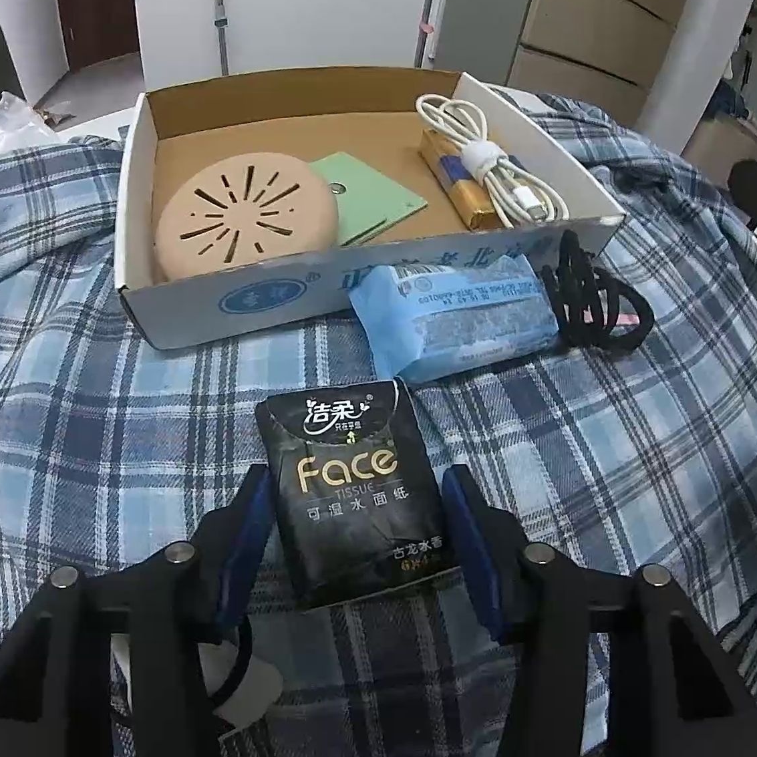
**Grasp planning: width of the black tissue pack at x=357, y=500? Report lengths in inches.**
approximately 1.8 inches

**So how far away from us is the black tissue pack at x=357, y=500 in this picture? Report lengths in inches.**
approximately 4.3 inches

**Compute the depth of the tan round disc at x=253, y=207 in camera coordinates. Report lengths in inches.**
approximately 6.4 inches

